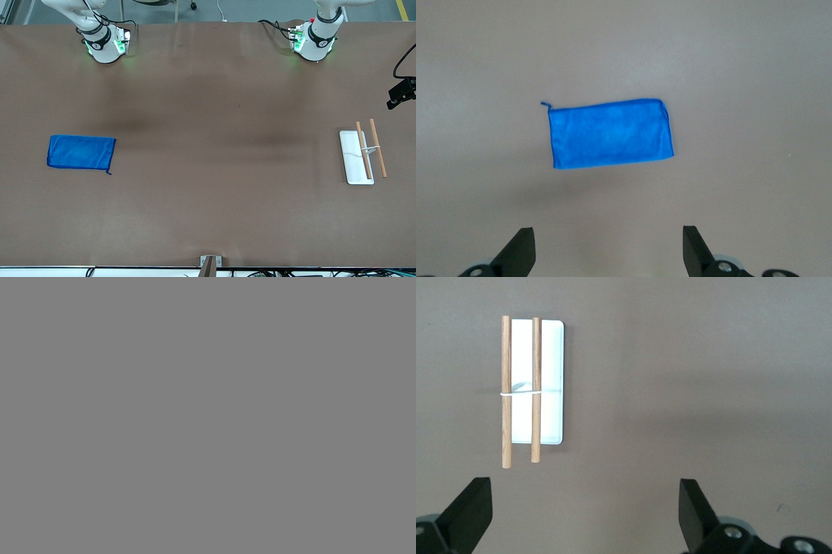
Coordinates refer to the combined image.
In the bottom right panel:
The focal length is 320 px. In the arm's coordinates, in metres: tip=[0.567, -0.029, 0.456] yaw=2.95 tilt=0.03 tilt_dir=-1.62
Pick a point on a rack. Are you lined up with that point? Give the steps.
Rack: at (533, 390)
Spot straight below the gripper: (601, 395)
Gap right in the image ~ -0.109 m
Gap up in the image ~ 0.022 m
Image right, in the arm's axes = (cos(yaw), sin(yaw)) = (cos(2.95), sin(2.95)) = (-0.982, 0.190)
Image up, in the arm's axes = (-sin(yaw), cos(yaw)) = (-0.190, -0.982)
Move = gap right * image right + gap up * image up = -0.109 * (-0.982, 0.190) + 0.022 * (-0.190, -0.982) = (0.103, -0.042) m
Target = tip + move = (0.567, -0.029) + (0.103, -0.042) = (0.670, -0.071) m
Distance to move = sqrt(0.103**2 + (-0.042)**2) = 0.111 m
Lined up (within 0.02 m)? 0.111 >= 0.02, so no
